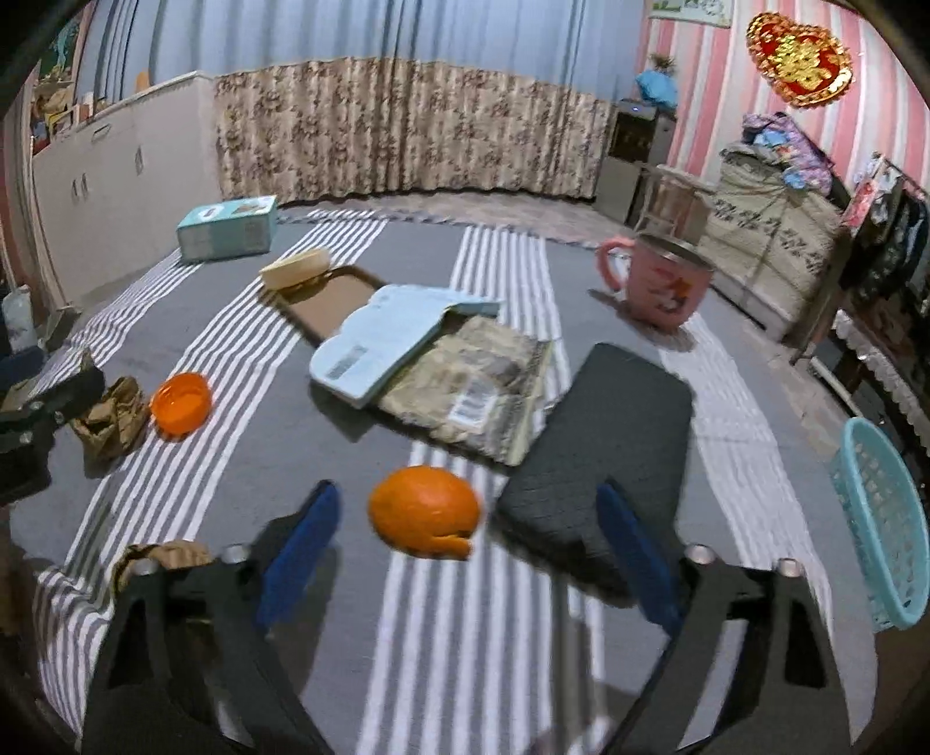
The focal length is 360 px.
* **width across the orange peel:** 4.7 centimeters
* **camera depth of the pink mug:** 25.3 centimeters
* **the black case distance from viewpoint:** 15.4 centimeters
